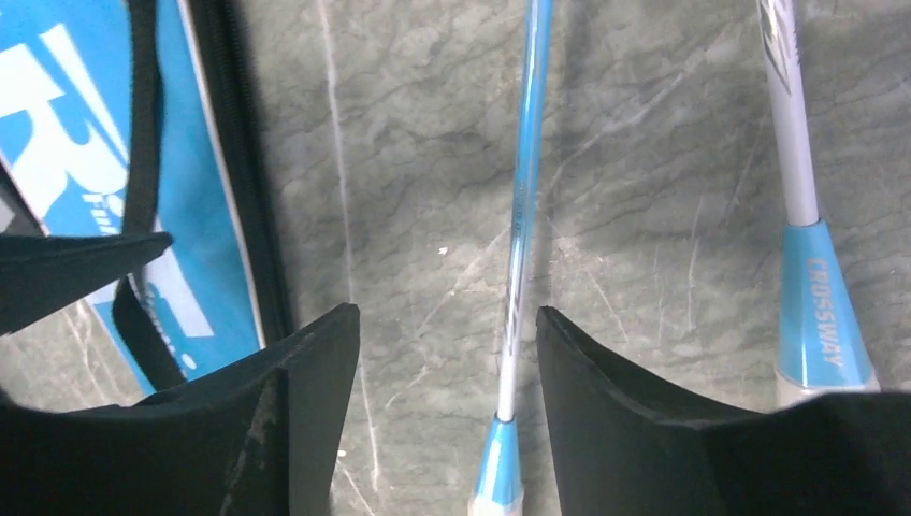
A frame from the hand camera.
(1) If this image is rotated 90 degrees counterclockwise, would the strap near (143, 341) end up below or above the gripper?
A: below
B: above
Solution: A
(2) As a diptych made by cutting this image in two, which panel shows the part of the blue bag near (128, 129), right or left?
A: left
B: right
Solution: A
(3) If the gripper closed right now aiming at the strap near (143, 341), on which side of the strap near (143, 341), from the camera's view, would the gripper close, left or right?
A: left
B: right
Solution: B
